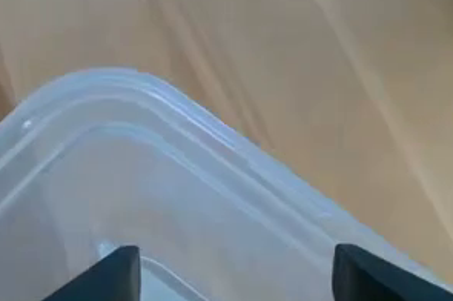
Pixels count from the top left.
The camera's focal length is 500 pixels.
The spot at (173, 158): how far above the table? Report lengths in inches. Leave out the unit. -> 0.0
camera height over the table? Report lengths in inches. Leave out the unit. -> 6.9
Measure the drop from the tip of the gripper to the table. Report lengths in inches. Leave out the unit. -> 2.6
